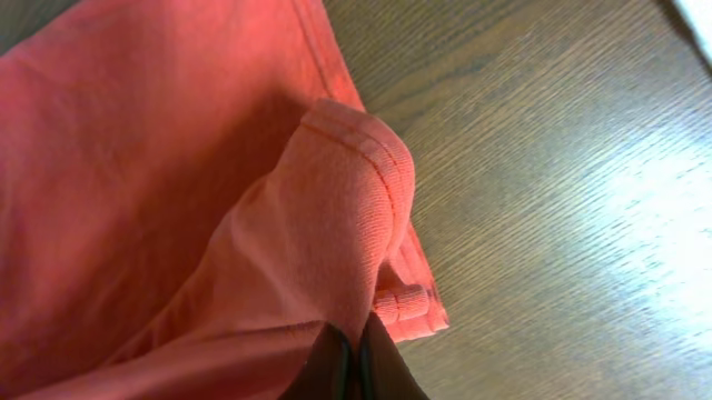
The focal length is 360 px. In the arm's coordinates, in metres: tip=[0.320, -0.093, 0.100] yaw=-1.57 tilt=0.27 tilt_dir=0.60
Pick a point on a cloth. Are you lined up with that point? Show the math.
Cloth: at (206, 189)
Spot straight below the gripper: (383, 222)
Gap right in the picture ≈ -0.103 m
Gap up in the picture ≈ 0.014 m
Picture right, in the arm's axes = (cos(yaw), sin(yaw)) = (cos(-1.57), sin(-1.57)) = (0.001, -1.000)
Picture up, in the arm's axes = (-sin(yaw), cos(yaw)) = (1.000, 0.001)
Move = gap right × picture right + gap up × picture up = -0.103 × (0.001, -1.000) + 0.014 × (1.000, 0.001) = (0.014, 0.103) m
Target = tip + move = (0.320, -0.093) + (0.014, 0.103) = (0.334, 0.010) m
Distance to move = √(0.014² + 0.103²) = 0.104 m
Lined up (within 0.02 m)? 0.104 ≥ 0.02, so no
